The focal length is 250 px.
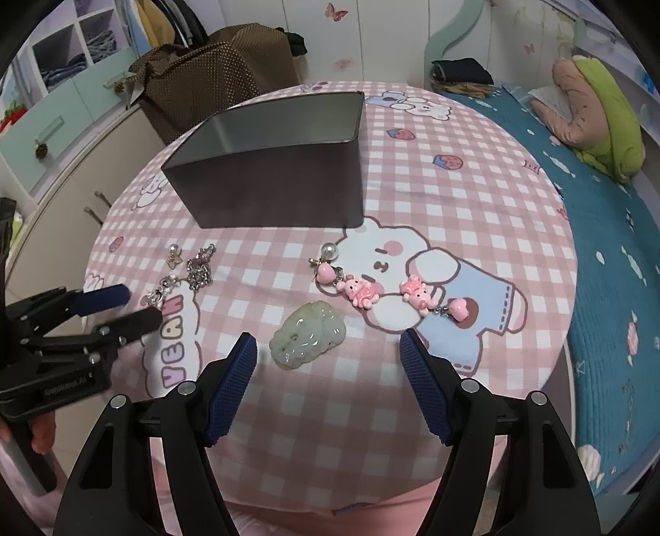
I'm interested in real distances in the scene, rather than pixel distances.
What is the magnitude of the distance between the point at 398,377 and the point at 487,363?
5.3cm

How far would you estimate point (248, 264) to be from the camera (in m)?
0.174

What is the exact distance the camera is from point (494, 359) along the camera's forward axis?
0.114 meters

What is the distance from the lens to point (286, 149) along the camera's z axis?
0.128 m

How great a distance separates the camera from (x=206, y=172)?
14.9cm

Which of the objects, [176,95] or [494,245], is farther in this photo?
[176,95]

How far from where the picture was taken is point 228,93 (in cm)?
65.4

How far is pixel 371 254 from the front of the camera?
0.537ft

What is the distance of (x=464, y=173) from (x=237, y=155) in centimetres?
19.1

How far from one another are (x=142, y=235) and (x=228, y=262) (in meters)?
0.134

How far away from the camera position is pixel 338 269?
157 millimetres

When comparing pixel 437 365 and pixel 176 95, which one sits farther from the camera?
pixel 176 95

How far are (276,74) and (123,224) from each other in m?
0.924

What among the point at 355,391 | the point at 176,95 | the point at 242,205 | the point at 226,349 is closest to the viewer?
the point at 355,391

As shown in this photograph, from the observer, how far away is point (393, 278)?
0.152 metres

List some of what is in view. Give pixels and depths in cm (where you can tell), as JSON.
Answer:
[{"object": "grey metal box", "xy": [280, 173], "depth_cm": 14.4}, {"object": "pink bear bracelet", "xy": [417, 294]}, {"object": "silver chain", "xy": [200, 268]}, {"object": "teal cover", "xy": [610, 230]}, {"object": "pearl", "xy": [328, 249], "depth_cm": 15.9}, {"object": "pink checked cloth", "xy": [474, 198], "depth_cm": 17.9}]

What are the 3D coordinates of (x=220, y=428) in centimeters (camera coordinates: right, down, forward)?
(-3.5, 5.1, 6.8)

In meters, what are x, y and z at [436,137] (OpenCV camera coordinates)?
(0.122, -0.151, 0.234)
